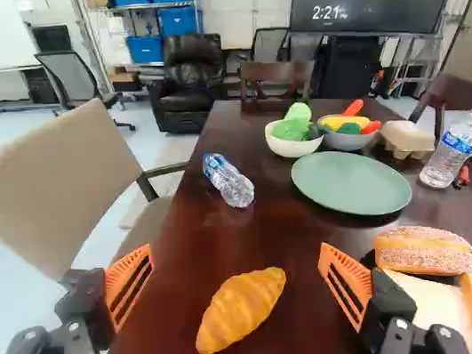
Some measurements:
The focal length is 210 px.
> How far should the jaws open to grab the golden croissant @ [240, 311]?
62 millimeters
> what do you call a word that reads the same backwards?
It's called a palindrome, like "level".
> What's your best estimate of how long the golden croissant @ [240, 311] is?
140 millimeters
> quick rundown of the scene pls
A dark table holds a croissant, a plate, two plastic bottles, bowls of produce and a sprinkle-topped bun. Orange and black gripper fingers show at the bottom. Behind the table are several chairs, shelving with blue bins and a screen showing a time.
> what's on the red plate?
Plate's green, and it's empty.
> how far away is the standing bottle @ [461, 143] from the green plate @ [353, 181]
209 millimeters
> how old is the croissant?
Can't tell its age from a photo.
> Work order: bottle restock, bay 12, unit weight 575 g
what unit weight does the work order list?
It lists a unit weight of 575 g.
